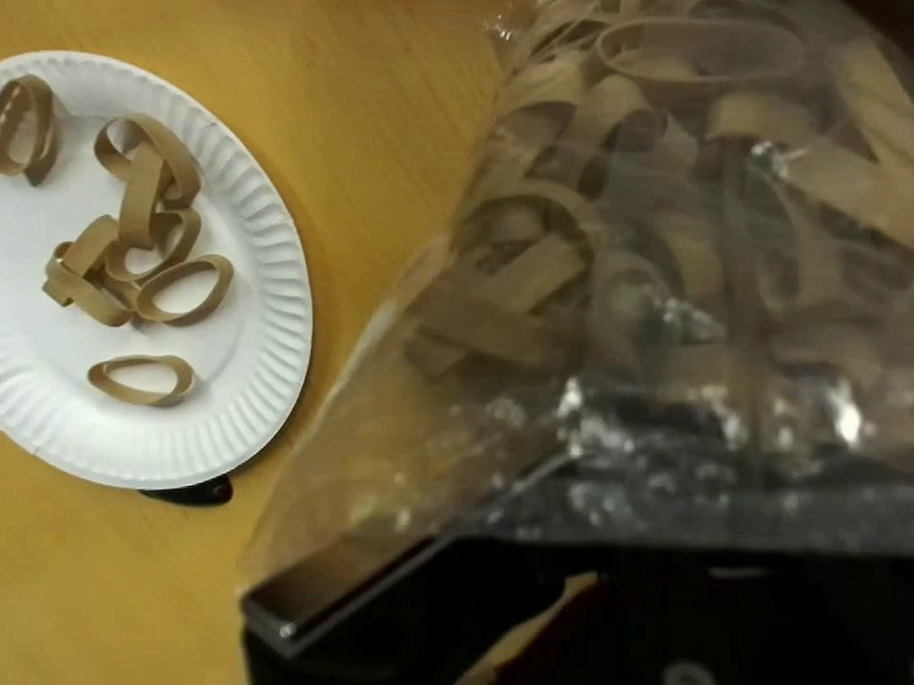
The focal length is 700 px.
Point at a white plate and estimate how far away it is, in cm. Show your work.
Position in the image: (18, 345)
Edges: (113, 60), (113, 485)
Size in the image = 485 - 60 = 425 px
Real size ≈ 22.1 cm
Depth = focal length · real size / size in the image = 700 · 22.1 / 425 = 36.4 cm
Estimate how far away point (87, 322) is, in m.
0.371
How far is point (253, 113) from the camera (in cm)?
32.3
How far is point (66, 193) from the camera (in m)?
0.350
